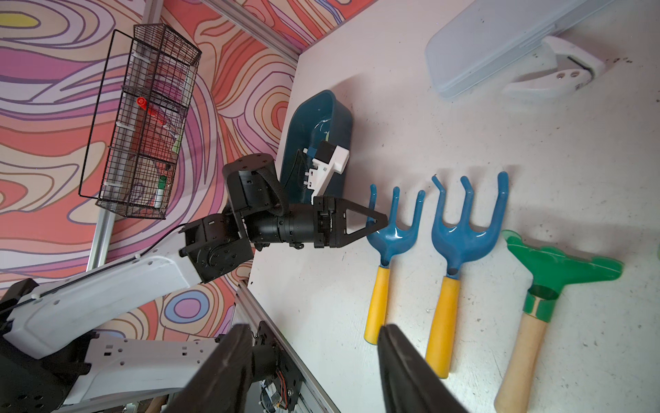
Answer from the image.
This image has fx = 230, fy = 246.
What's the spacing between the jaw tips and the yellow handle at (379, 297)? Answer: approx 0.264 metres
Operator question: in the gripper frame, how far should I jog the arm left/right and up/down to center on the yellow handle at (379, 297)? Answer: right 0.085 metres / down 0.171 metres
